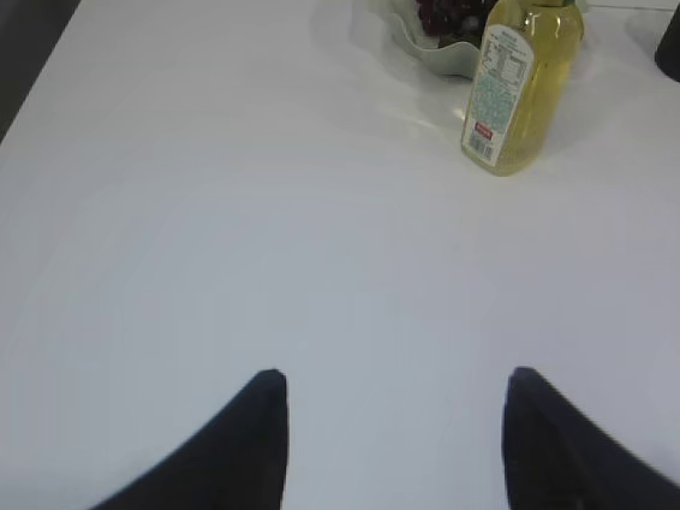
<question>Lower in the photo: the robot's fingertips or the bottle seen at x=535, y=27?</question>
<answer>The robot's fingertips.</answer>
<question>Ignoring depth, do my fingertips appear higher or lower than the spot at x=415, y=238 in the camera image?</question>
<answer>Lower.</answer>
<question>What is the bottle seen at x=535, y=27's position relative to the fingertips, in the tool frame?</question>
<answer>Right 92 mm, then up 71 mm, then forward 308 mm.</answer>
